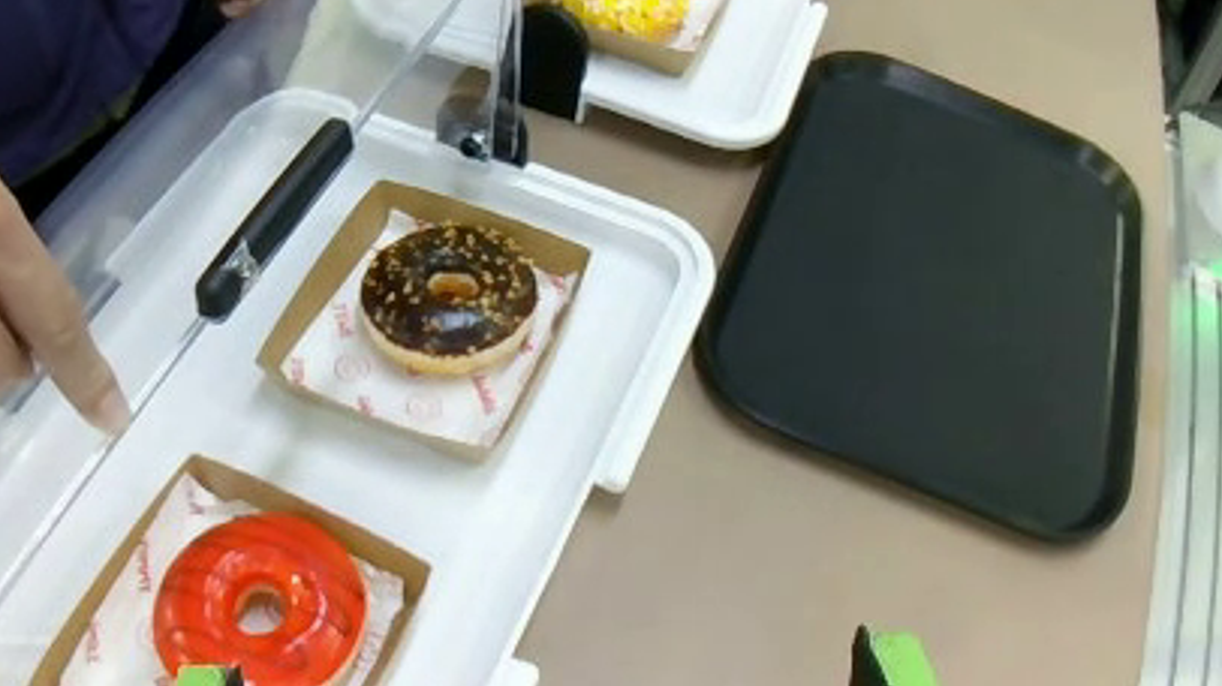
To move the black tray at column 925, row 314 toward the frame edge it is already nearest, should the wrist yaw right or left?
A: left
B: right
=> A
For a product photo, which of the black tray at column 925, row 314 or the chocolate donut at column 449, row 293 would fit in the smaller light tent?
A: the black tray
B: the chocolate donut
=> B
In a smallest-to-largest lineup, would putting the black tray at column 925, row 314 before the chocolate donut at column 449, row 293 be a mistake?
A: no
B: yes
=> B
